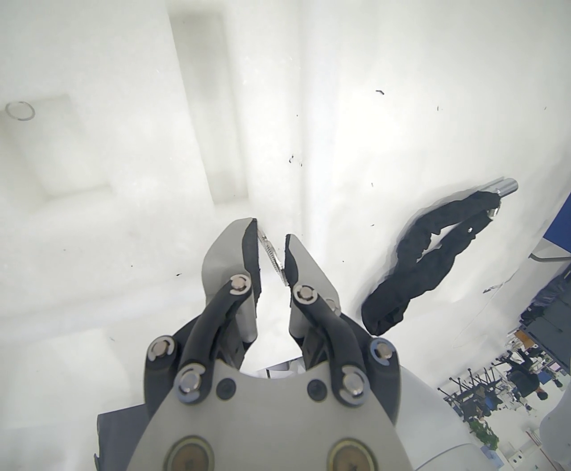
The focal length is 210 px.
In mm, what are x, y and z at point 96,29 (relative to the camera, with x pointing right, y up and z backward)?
(-69, 82, -72)

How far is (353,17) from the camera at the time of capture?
0.389 feet

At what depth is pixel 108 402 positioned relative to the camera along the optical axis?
0.268 meters

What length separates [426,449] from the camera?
12.73 inches

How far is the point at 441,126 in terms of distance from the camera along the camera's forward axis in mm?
176

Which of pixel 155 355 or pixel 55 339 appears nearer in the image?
pixel 155 355

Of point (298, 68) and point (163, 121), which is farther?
point (298, 68)

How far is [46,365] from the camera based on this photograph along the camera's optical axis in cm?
20.4

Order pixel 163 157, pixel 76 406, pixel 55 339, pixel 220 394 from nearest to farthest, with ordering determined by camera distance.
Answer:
pixel 220 394, pixel 163 157, pixel 55 339, pixel 76 406

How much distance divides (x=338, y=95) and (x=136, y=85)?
12.1 cm

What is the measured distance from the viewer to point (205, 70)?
11.2cm

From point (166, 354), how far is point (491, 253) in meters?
0.481

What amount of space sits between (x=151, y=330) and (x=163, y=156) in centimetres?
18.8

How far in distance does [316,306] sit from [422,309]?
391 millimetres

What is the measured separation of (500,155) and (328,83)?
23.1 cm

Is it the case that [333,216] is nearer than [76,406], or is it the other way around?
[333,216]

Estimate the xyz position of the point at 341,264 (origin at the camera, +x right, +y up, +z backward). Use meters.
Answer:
(0.077, -0.028, -0.239)

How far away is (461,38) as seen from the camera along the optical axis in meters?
0.139

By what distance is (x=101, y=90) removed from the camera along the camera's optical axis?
84 mm

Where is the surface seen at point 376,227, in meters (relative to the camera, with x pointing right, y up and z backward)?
(0.109, 0.012, -0.223)

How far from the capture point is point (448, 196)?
0.228m

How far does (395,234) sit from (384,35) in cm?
18.1

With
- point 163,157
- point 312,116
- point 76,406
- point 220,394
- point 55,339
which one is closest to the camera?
point 220,394
